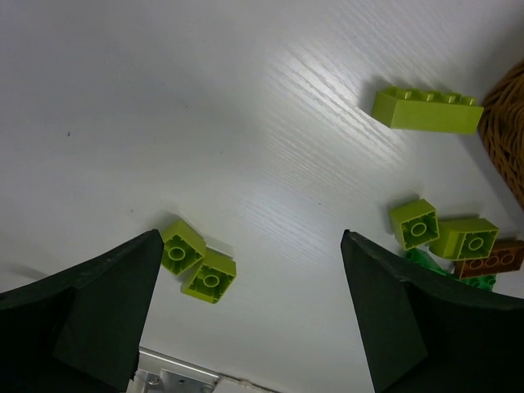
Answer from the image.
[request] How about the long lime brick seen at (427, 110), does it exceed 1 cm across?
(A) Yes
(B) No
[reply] (A)
